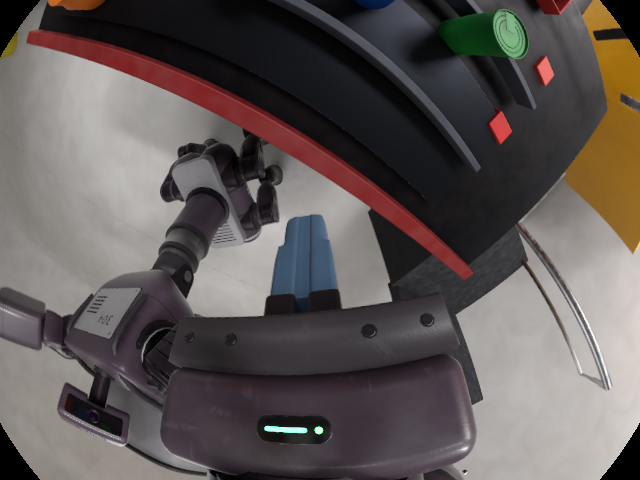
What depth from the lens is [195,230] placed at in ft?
2.021

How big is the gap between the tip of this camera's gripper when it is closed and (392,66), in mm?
217

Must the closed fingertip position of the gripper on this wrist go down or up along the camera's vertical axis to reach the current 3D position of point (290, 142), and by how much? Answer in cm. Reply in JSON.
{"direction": "up", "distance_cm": 12.9}

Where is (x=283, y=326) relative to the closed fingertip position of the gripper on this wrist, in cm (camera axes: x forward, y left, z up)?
(-6.7, 0.6, -2.6)

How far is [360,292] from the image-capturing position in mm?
2246

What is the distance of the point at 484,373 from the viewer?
139.7 centimetres

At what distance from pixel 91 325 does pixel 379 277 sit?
212.3 cm

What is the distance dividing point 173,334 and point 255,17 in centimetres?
43.9

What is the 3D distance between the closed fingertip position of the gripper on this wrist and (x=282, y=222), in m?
1.516

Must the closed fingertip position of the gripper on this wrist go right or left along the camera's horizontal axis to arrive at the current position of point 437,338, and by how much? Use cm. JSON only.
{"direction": "right", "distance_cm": 3.8}

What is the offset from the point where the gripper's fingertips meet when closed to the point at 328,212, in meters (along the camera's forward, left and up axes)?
(1.441, -0.066, 0.196)

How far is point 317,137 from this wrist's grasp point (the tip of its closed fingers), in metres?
0.216

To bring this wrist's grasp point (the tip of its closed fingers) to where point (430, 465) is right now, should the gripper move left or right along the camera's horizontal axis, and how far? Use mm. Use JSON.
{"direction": "right", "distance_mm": 31}

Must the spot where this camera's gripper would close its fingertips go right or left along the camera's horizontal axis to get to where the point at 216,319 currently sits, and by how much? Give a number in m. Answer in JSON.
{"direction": "left", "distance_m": 0.031}

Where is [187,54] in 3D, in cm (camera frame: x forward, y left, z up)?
(18.8, 18.0, 25.3)

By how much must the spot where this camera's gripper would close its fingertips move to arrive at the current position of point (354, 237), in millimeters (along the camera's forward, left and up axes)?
(1606, -277, 20)

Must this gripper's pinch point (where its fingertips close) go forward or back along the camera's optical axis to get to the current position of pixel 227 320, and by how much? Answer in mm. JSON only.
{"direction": "back", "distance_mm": 63}

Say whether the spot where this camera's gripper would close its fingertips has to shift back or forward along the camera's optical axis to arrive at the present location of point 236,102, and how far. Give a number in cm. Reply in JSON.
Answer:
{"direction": "forward", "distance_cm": 9.7}

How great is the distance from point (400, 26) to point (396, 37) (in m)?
0.018

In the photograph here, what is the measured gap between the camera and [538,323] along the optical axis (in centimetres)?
116.6
